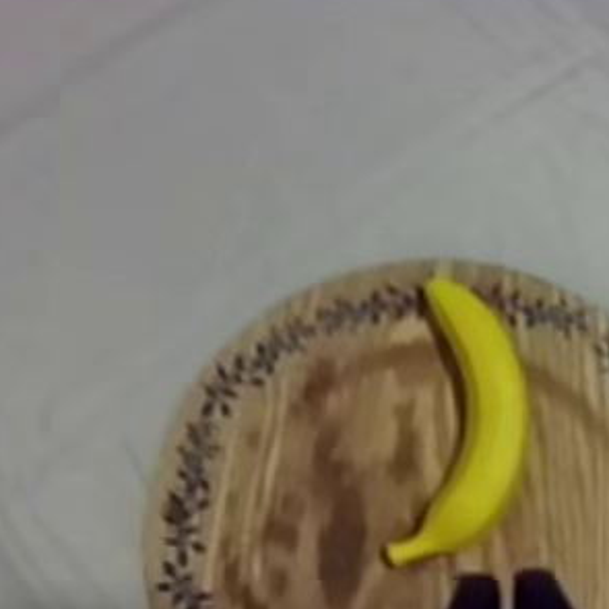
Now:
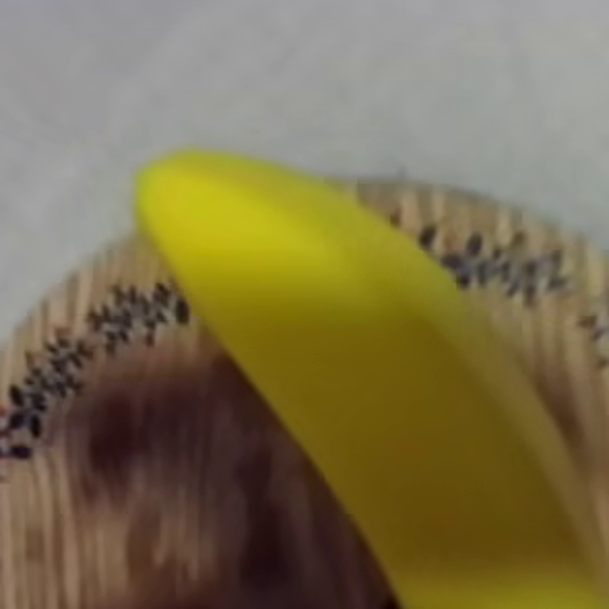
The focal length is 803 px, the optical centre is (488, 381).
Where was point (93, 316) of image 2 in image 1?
[319, 313]
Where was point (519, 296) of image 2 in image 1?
[561, 331]
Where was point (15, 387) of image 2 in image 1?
[260, 344]
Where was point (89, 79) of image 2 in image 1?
[326, 186]
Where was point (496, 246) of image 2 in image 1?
[550, 305]
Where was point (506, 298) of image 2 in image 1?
[555, 331]
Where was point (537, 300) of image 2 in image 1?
[571, 334]
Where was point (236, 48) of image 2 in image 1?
[416, 186]
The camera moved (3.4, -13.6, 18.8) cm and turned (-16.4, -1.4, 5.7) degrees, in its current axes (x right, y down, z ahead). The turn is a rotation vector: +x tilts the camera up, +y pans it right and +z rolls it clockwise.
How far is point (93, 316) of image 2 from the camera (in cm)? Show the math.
Same point in image 1: (319, 313)
Lens distortion: too large to triangulate
Depth ≈ 24.3 cm
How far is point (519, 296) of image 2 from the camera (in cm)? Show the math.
Same point in image 1: (561, 331)
Lens distortion: small
With the camera's turn undone = (561, 331) rotated by (16.4, 1.4, -5.7) degrees = (569, 80)
Parallax in y = 80 - 296 = -216 px
Pixels from centre = 80 - 381 = -301 px
Depth = (focal length × move down - pixels from centre × move ahead) / parallax = (803 × (-13.6) - (-301) × 18.8) / (-216) = (-10920.8 - (-5658.8)) / (-216) = -5262 / (-216) = 24.4 cm
